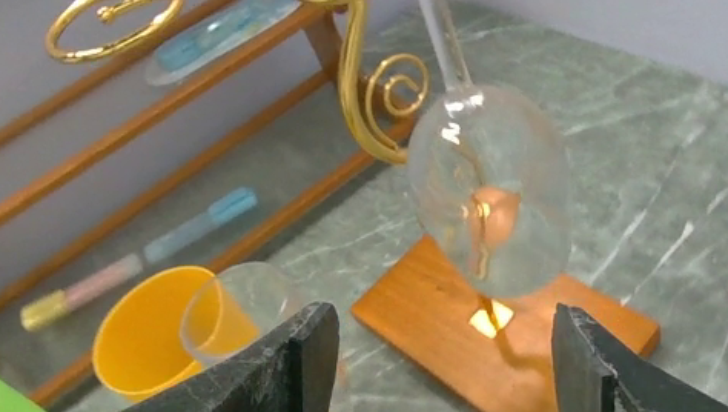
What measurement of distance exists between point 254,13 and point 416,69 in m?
0.202

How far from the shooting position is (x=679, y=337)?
0.431 m

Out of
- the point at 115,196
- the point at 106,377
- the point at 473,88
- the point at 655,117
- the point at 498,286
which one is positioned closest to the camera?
the point at 473,88

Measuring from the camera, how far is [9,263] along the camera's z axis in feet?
2.411

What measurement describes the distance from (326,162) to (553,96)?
0.798 feet

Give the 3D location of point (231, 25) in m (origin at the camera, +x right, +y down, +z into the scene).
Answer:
(-0.117, -0.164, 0.641)

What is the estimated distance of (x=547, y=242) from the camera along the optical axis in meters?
0.291

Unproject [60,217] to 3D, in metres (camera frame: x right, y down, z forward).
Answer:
(-0.306, 0.013, 0.740)

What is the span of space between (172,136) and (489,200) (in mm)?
556

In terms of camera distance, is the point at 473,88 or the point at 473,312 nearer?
the point at 473,88

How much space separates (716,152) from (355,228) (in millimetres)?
329

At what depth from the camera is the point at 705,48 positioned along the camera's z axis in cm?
58.1

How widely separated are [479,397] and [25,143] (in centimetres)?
48.8

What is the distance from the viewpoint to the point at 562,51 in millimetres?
703

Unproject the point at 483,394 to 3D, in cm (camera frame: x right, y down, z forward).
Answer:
(8.1, 12.8, 44.3)

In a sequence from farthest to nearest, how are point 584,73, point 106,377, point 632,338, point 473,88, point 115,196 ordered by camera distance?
point 115,196 → point 584,73 → point 632,338 → point 106,377 → point 473,88

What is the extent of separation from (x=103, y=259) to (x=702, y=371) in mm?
584

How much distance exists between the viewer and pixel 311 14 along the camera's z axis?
614mm

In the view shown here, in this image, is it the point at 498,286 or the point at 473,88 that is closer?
the point at 473,88

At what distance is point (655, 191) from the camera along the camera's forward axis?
52.6 centimetres

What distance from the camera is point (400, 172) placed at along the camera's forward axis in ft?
2.184

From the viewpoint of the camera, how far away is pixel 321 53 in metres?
0.779

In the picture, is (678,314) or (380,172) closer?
(678,314)
